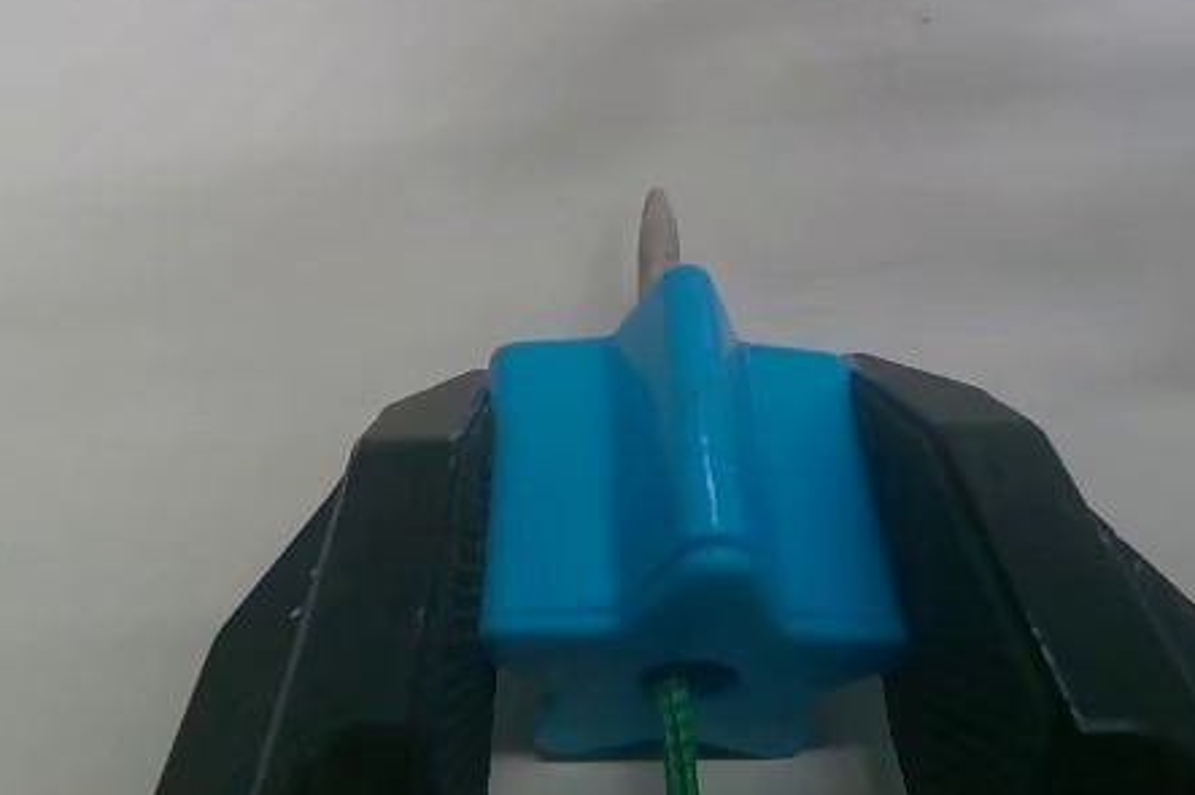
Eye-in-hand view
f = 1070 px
> I'm about to grab the blue block at (689, 540). How wide is it?
(A) 64 millimetres (B) 30 millimetres
(B)
> Tell me the distance from the camera to the blue block at (689, 540).
(A) 70 millimetres (B) 37 millimetres
(A)
